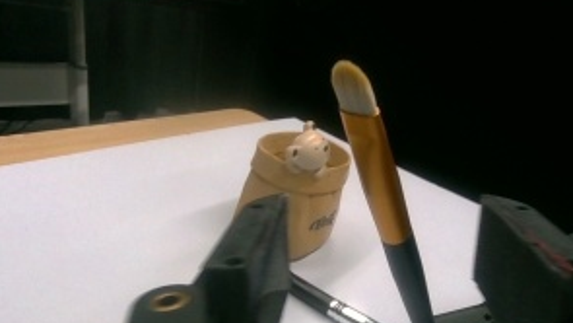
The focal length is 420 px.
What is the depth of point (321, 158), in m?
0.279
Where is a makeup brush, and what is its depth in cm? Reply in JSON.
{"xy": [360, 111], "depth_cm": 7.2}
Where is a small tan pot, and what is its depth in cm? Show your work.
Location: (313, 189)
Opposite edges: (247, 180), (337, 209)
Apparent span = √((337 - 247)² + (209 - 180)²) = 95 px
True span ≈ 7.1 cm
Depth = focal length × true span / apparent span = 420 × 7.1 / 95 = 31.4 cm
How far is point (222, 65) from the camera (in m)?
1.322
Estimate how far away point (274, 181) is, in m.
0.294
